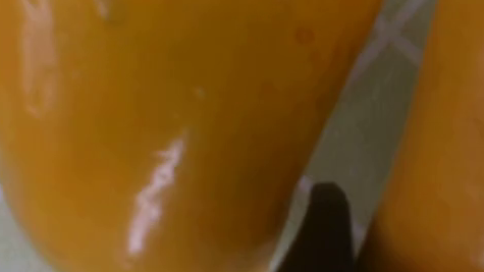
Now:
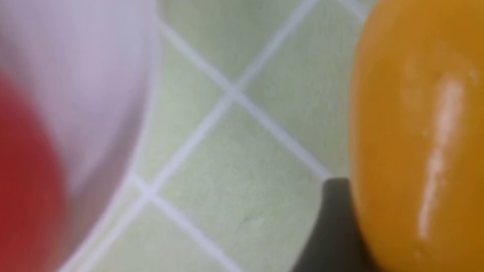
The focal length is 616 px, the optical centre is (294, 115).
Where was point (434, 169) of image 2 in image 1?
moved
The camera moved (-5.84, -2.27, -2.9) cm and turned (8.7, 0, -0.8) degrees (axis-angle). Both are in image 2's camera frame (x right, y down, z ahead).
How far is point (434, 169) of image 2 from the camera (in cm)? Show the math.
Same point in image 1: it moved, so can't triangulate
Depth ≈ 8.4 cm
